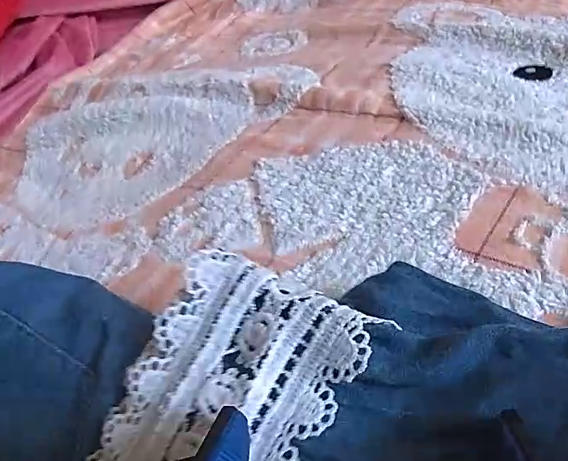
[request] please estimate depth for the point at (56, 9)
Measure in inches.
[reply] I'd say 20.7 in.
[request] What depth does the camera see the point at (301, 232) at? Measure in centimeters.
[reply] It's about 22.7 cm away.
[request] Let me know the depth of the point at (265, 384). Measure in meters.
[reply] Its depth is about 0.135 m.
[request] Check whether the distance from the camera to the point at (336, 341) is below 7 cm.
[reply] No.
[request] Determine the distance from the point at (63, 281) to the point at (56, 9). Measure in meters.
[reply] Around 0.467 m.
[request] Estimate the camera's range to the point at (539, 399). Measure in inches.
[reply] About 4.3 in from the camera.
